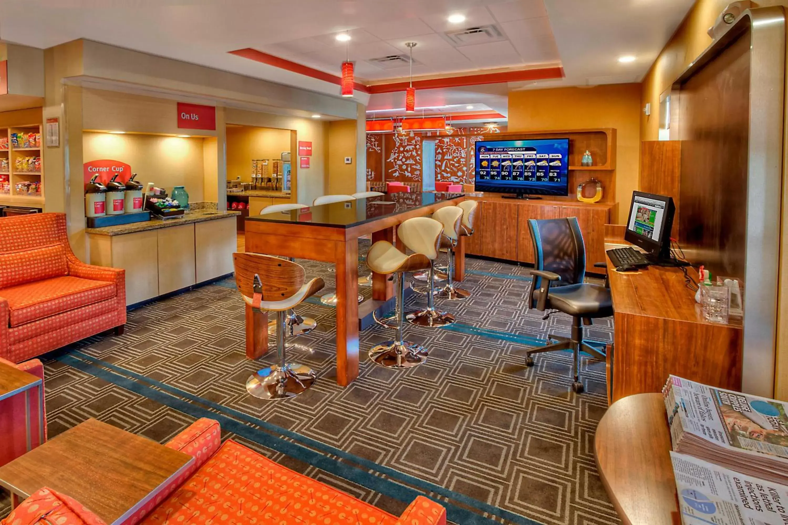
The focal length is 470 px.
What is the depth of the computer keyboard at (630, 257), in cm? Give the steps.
Edges: (609, 257), (646, 257)
Real size ≈ 23.6 cm
Size in the image = 646 − 609 = 37 px
Distance = focal length × real size / size in the image = 470 × 23.6 / 37 = 299.8 cm
